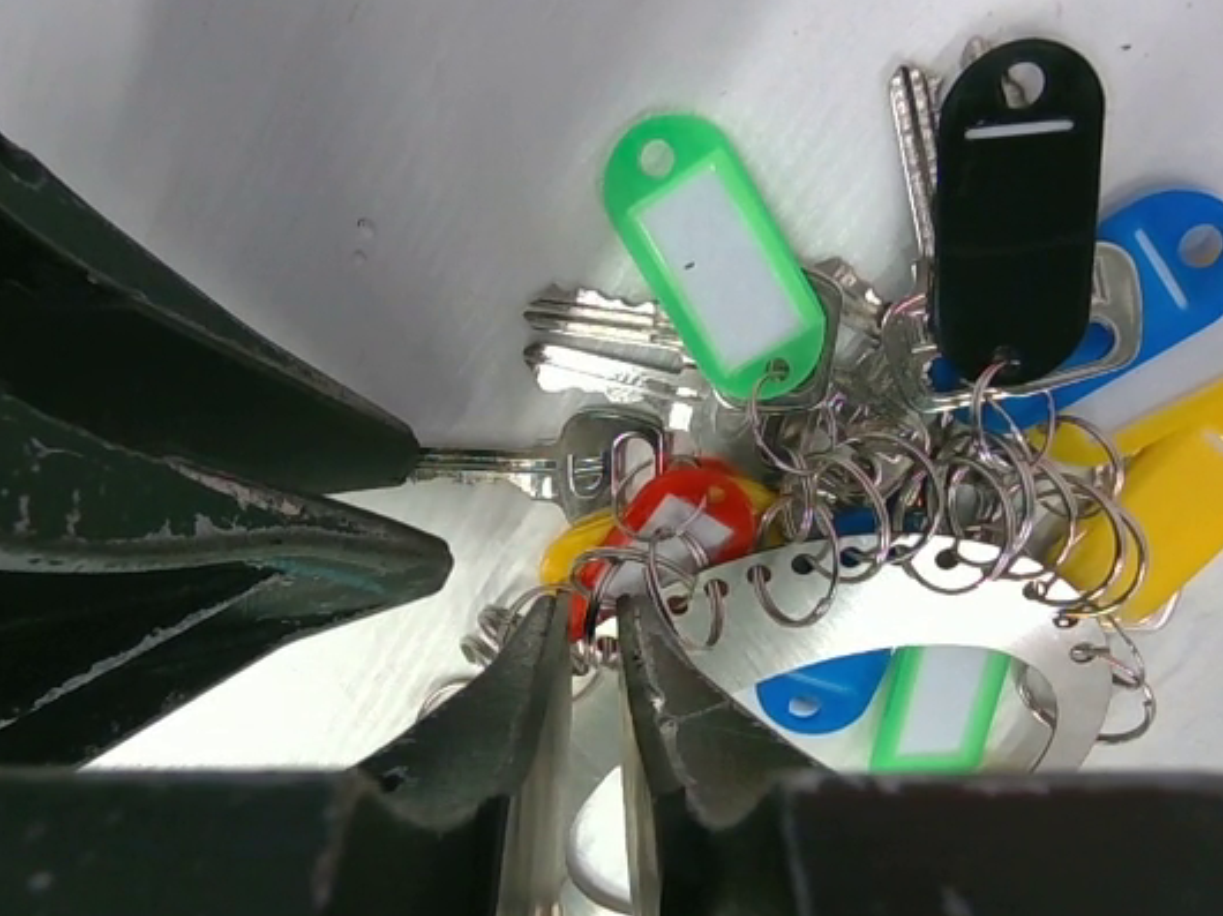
If this photo were rotated 180 degrees, which would then sit nearer the top edge, the black tag at <1016, 162> or the red tag at <668, 501>?
Answer:
the red tag
In a pixel editor, which arrow, left or right, would you hold to drag a marker placed on the yellow tag at <1201, 483> over to the green tag at <688, 213>?
Answer:
left
To hold on to the blue tag at <822, 697> with a single half-width crop, which side should I cut away, left or right?
Answer:
left
Viewed from the camera, which direction does the blue tag at <822, 697> move if it trades places with the black tag at <1016, 162>: right or left?
Answer:
right
If you kept only the pixel columns with index below width / 2, would the black tag at <1016, 162> still be visible?
Answer:
no
To keep a tool well away from the yellow tag at <1201, 483>, on which side of the red tag at <668, 501> should it wait, right or left in the image?
Answer:
left
